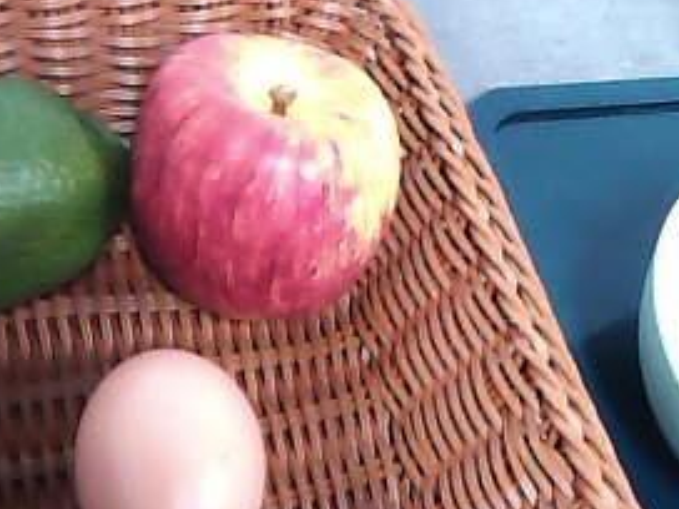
- egg (x, y): (x=170, y=467)
- the apple at (x=268, y=170) camera range (inches): 11.0
